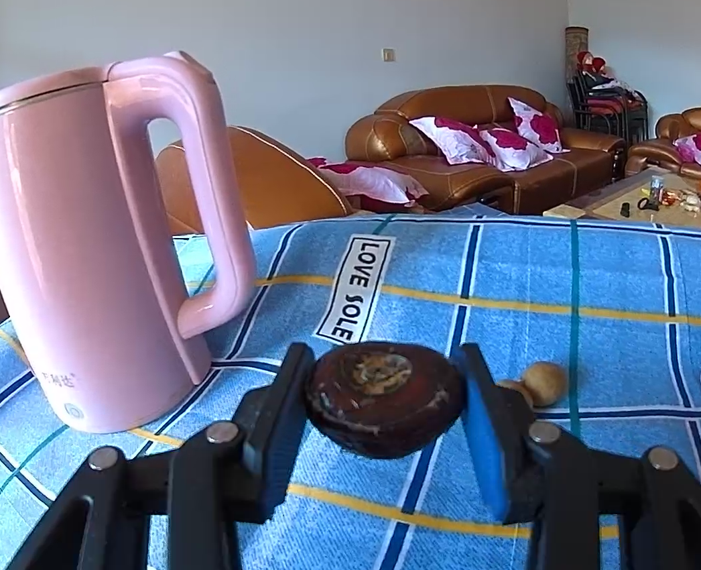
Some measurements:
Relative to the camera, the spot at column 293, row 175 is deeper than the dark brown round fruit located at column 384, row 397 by 36.5 inches.
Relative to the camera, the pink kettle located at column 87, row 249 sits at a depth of 7.6 inches.
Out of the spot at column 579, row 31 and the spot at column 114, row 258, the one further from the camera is the spot at column 579, row 31.
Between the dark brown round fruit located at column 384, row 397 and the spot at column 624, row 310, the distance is 9.1 inches.
